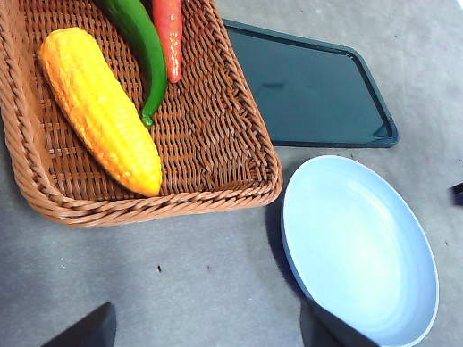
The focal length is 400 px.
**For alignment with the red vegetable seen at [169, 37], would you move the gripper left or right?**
left

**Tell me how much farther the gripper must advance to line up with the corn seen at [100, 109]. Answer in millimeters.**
181

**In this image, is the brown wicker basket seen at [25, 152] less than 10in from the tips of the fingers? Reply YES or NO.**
YES

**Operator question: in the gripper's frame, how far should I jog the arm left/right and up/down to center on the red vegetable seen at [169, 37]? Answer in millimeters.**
37 to the left and 93 up

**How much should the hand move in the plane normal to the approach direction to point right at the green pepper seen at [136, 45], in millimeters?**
66 to the left and 85 up

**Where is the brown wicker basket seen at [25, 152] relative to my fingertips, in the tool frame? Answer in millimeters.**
105 to the left, 23 up and 124 forward

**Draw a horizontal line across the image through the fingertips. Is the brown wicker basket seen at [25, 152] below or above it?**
above

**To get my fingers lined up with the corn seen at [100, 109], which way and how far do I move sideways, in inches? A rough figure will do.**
3 to the left

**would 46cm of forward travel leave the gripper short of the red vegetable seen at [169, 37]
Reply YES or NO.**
NO

